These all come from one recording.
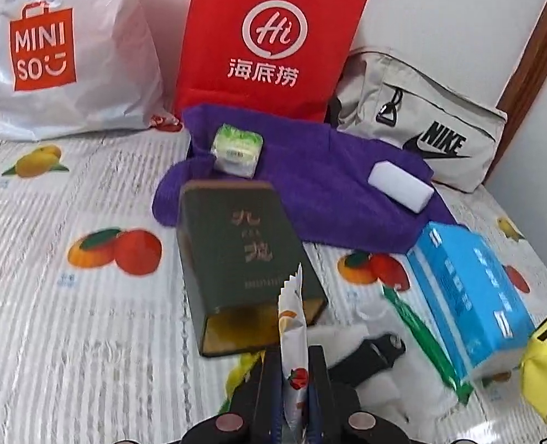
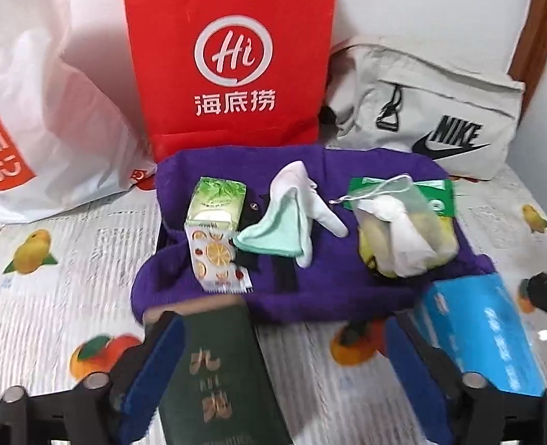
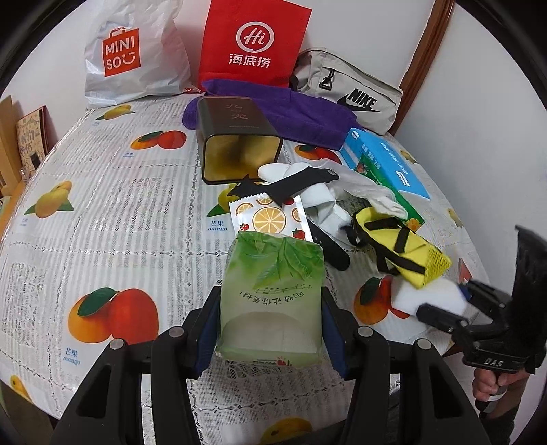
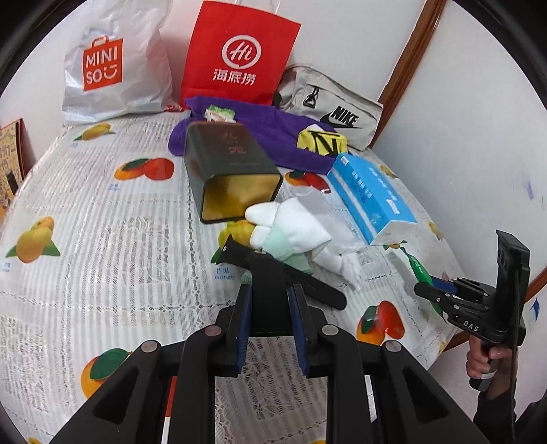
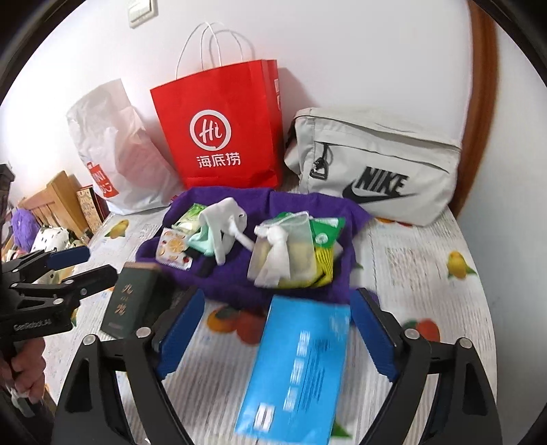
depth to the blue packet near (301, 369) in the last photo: 165 millimeters.
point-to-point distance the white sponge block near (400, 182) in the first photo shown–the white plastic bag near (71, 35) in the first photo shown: 427 millimeters.
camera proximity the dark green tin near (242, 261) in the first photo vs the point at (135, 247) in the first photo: The dark green tin near (242, 261) in the first photo.
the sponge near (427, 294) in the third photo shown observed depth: 148 millimeters.
